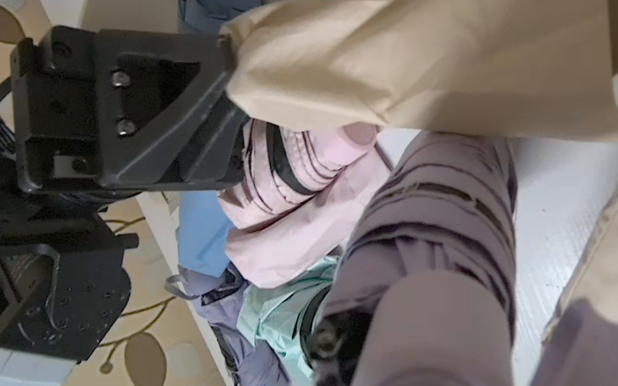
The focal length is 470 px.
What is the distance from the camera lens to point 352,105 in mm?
166

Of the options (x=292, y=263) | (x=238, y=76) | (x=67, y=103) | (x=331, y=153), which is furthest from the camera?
(x=292, y=263)

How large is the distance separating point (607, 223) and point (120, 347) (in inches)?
34.86

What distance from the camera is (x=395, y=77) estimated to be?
0.153 m

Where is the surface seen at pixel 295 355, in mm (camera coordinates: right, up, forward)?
(-6, -114, 365)

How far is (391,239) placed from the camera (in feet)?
0.358

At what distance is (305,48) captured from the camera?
0.174 m

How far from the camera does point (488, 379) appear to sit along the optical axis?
66mm

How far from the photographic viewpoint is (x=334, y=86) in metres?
0.164

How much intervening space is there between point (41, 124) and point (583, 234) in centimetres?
23.5

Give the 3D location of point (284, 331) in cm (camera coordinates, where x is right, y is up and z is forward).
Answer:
(-1.4, -9.7, 36.2)

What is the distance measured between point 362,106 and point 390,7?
0.107 feet

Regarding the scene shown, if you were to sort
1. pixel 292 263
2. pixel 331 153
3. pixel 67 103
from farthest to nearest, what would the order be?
pixel 292 263 > pixel 331 153 > pixel 67 103

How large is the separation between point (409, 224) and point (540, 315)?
150mm

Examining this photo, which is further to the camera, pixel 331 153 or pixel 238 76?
pixel 331 153

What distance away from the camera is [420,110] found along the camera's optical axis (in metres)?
0.150

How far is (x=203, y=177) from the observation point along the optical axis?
0.249 metres

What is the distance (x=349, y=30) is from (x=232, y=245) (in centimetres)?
23.9

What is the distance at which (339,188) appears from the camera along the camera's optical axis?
0.289 meters

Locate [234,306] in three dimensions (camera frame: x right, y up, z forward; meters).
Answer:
(-0.075, -0.117, 0.545)

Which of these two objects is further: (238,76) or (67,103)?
(67,103)

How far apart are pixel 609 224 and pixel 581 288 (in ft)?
0.083
